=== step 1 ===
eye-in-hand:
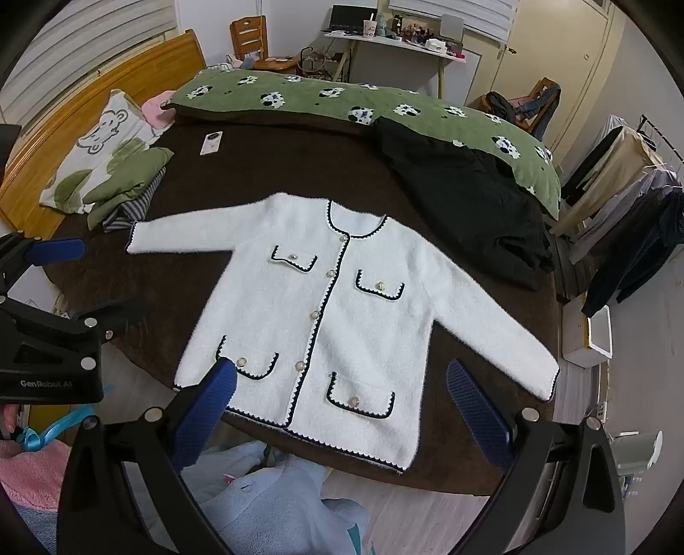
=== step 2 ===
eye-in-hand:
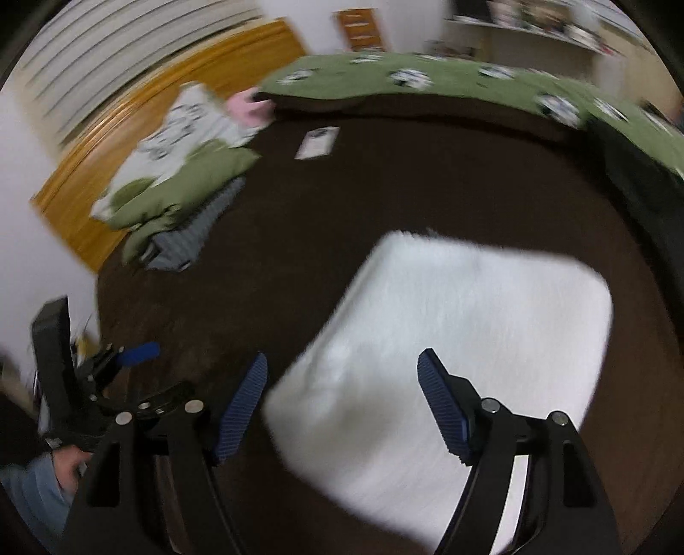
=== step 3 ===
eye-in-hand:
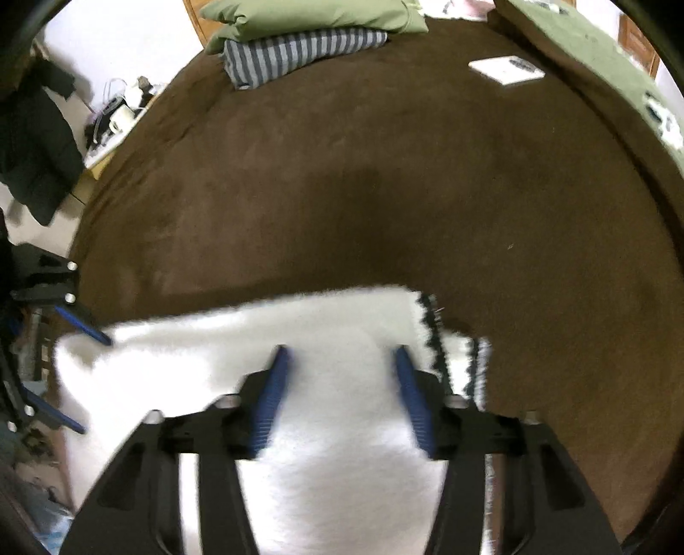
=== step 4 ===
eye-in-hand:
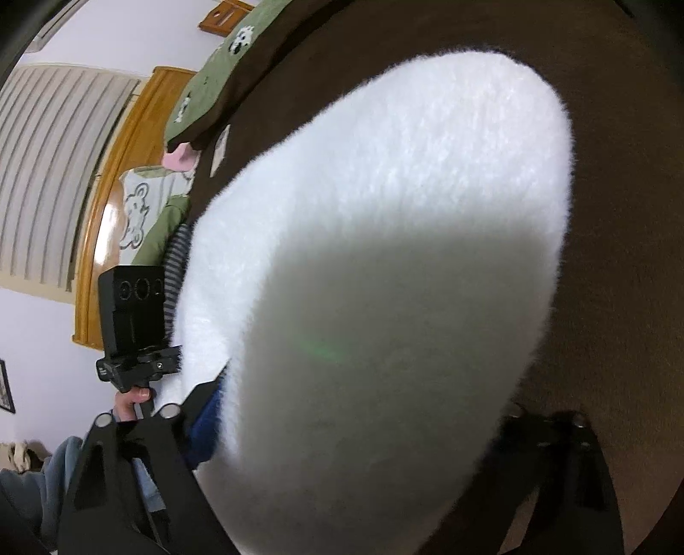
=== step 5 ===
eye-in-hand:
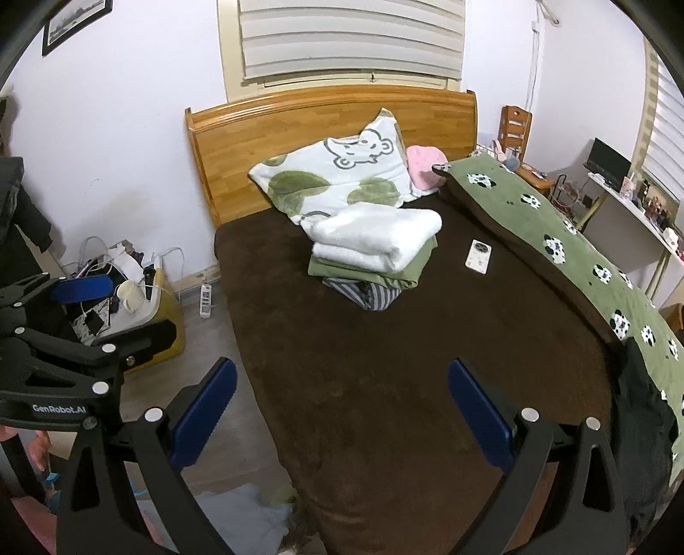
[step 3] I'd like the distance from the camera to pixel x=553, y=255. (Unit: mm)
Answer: Around 163 mm.
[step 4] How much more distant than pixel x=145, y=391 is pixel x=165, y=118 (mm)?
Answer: Estimated 679 mm.
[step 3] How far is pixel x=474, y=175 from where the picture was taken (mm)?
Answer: Around 199 mm.
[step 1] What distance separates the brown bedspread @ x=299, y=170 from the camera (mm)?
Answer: I'd say 772 mm.
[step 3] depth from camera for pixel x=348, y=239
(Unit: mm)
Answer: 195 mm, roughly.
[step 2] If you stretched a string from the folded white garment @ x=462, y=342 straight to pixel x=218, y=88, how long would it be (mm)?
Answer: Approximately 1236 mm.
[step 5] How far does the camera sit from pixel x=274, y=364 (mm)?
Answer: Close to 573 mm.
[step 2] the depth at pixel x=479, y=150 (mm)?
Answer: Close to 425 mm.
